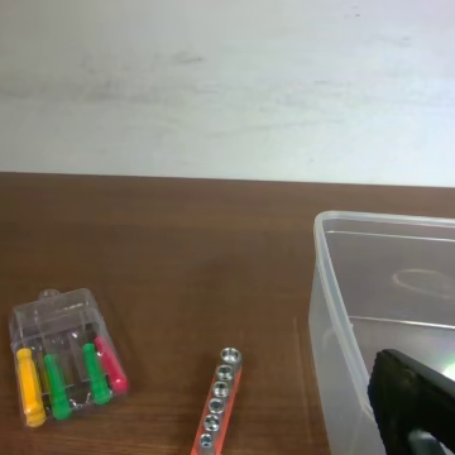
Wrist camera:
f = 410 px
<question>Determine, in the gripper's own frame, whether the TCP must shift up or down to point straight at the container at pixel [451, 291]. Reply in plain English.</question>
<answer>In the gripper's frame, the vertical direction toward the container at pixel [451, 291] is down.</answer>
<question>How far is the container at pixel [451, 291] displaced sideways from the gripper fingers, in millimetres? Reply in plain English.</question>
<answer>I need to move sideways to line up with the container at pixel [451, 291], and the move is 222mm to the right.</answer>
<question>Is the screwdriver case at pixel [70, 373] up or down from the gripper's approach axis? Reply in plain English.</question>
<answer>To aim directly at the screwdriver case at pixel [70, 373], the end effector must shift, in its own frame, down.</answer>
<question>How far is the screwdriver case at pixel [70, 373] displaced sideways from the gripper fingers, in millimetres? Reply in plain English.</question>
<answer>I need to move sideways to line up with the screwdriver case at pixel [70, 373], and the move is 80mm to the left.</answer>
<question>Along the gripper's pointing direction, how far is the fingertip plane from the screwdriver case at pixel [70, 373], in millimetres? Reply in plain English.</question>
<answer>The axial distance from the jaws to the screwdriver case at pixel [70, 373] is 153mm.</answer>
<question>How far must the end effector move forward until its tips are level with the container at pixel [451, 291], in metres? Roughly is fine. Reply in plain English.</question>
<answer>Along the gripper's pointing direction, the container at pixel [451, 291] lies ahead of the fingertips by 0.20m.</answer>
